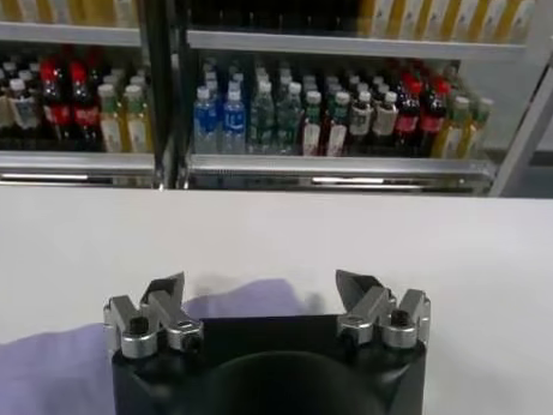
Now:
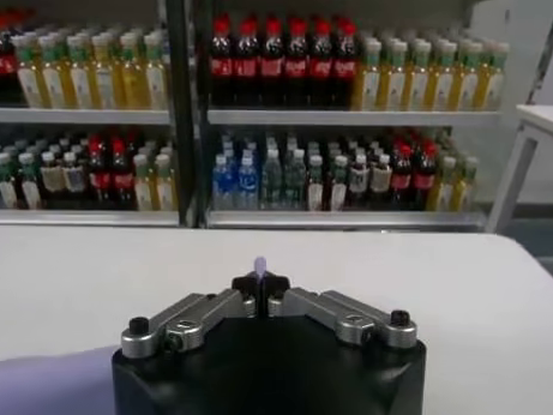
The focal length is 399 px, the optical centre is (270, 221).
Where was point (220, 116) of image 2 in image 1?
[202, 39]
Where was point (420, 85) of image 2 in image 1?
[440, 9]
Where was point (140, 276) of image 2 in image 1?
[121, 272]
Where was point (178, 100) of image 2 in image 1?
[150, 15]
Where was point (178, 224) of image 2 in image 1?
[153, 169]
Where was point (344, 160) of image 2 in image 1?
[346, 97]
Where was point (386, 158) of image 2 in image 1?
[393, 97]
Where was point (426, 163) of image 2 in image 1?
[436, 104]
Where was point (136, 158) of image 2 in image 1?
[100, 89]
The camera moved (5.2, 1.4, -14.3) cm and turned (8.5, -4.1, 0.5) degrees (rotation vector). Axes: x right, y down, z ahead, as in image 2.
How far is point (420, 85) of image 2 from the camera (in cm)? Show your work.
Match in image 1: (440, 9)
Lens distortion: small
Without the rotation = (440, 9) rotated by (-8.5, 4.1, -0.5) degrees = (461, 73)
Disparity in x = 461 - 420 = 41 px
Pixels from centre = 461 - 270 = 191 px
Depth = (focal length · move right - pixels from centre · move ahead) / disparity = (399 · 5.2 - 191 · (-14.3)) / 41 = (2074.8 - (-2731.3)) / 41 = 4806.1 / 41 = 117.2 cm
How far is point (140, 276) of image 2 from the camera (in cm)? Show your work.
Match in image 1: (121, 272)
Lens distortion: small
Without the rotation = (121, 272) rotated by (-8.5, 4.1, -0.5) degrees = (150, 333)
Disparity in y = 333 - 276 = 57 px
Pixels from centre = 333 - 221 = 112 px
Depth = (focal length · move down - pixels from centre · move ahead) / disparity = (399 · 1.4 - 112 · (-14.3)) / 57 = (558.6 - (-1601.6)) / 57 = 2160.2 / 57 = 37.9 cm
